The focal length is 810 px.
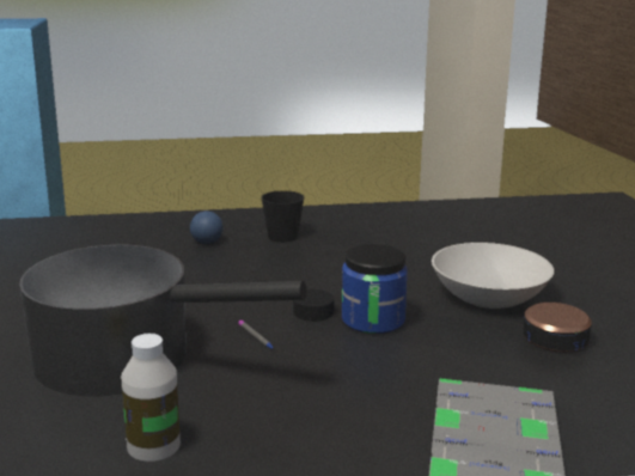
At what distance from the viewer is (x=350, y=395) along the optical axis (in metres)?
0.969

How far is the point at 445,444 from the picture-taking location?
86.4 cm

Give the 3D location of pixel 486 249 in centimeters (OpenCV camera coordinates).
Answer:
(26.6, 1.8, 128.9)

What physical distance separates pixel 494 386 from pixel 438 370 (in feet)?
0.264

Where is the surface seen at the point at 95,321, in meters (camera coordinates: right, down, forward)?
(-0.253, 0.095, 0.921)

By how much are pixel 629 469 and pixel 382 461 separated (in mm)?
251

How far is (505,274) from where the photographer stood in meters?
1.270

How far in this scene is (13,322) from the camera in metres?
1.133

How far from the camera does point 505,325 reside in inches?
44.93

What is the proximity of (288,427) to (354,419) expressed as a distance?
0.076m

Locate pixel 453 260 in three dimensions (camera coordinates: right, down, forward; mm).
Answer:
(212, 34, 1274)

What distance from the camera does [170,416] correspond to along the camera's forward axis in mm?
840

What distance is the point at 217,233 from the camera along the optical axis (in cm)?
139.6

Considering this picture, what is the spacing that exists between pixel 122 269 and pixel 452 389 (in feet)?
1.540

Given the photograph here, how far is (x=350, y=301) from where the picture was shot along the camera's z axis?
110.7 cm

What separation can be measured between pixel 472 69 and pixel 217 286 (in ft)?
6.723

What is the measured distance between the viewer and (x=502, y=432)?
0.885 metres
